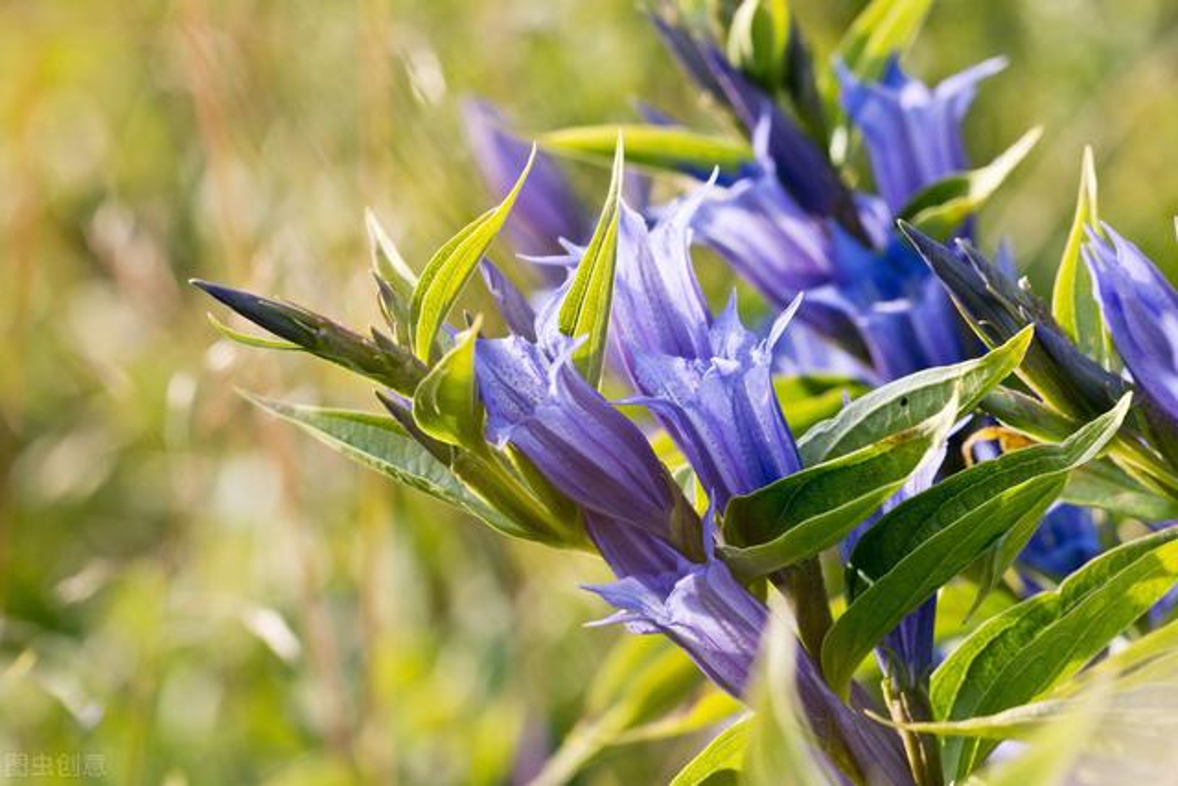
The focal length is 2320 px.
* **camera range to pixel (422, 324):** 287 millimeters
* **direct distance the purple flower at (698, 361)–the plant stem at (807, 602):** 35 millimeters
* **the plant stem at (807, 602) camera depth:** 305 millimeters
